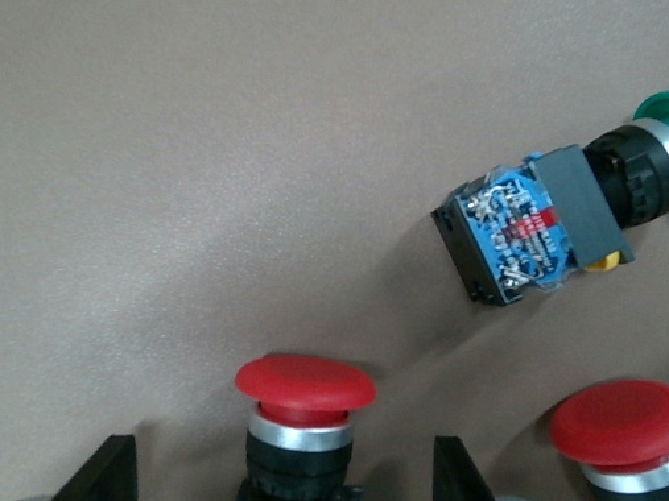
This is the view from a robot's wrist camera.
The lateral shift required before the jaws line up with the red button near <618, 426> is 9.6cm right.
